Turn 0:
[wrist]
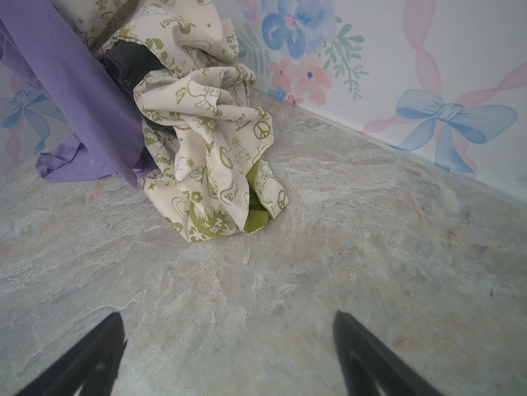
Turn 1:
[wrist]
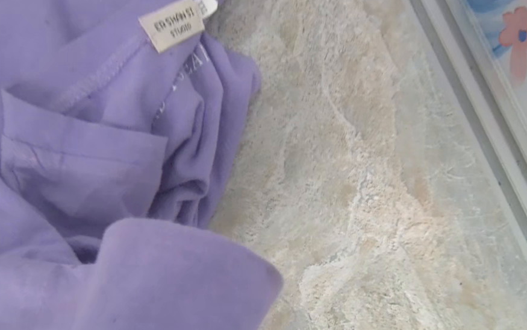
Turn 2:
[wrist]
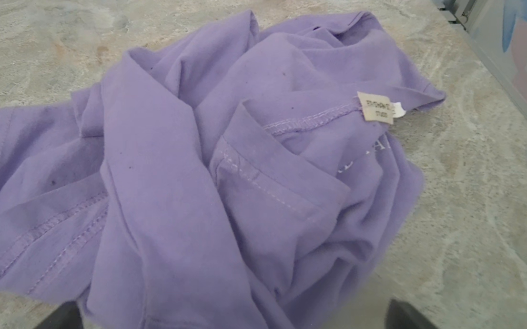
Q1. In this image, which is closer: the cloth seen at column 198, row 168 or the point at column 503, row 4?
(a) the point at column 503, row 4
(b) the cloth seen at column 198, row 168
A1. (b)

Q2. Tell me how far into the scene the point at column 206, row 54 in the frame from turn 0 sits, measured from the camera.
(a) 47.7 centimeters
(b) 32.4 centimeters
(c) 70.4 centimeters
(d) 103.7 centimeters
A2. (b)

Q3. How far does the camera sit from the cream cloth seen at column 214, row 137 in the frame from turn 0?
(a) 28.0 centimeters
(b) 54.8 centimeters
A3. (a)

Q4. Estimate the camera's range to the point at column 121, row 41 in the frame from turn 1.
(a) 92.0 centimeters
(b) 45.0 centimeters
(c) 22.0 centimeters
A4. (c)

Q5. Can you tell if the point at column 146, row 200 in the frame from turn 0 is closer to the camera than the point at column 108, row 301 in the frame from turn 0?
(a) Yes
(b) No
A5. (b)

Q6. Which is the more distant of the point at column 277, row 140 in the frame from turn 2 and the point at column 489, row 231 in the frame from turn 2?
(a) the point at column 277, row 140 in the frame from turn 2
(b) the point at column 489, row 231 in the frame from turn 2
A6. (b)

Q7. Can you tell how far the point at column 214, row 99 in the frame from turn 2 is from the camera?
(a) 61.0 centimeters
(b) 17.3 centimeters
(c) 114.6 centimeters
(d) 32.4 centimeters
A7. (b)

